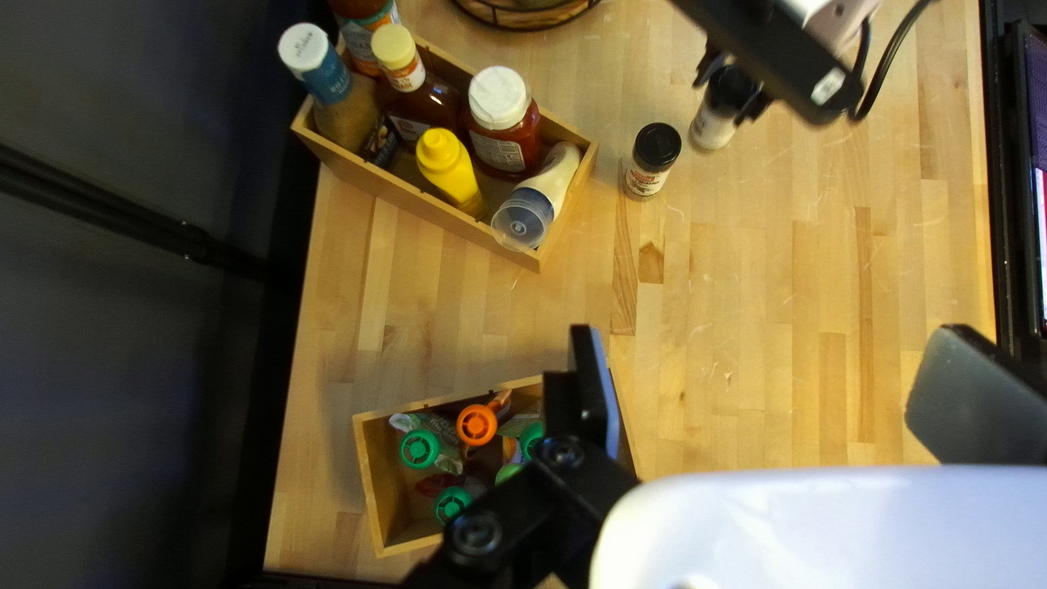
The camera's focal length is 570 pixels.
Query: To land on the condiment box at (398, 185), should the orange cap at (477, 422) move up or down on screen?
Result: up
Query: Is the width of the orange cap at (477, 422) shorter than 6 centimetres? Reply YES or NO.
Result: YES
Query: To put the orange cap at (477, 422) at the yellow bottle, which way in the frame must it move? Answer with up or down.
Result: up
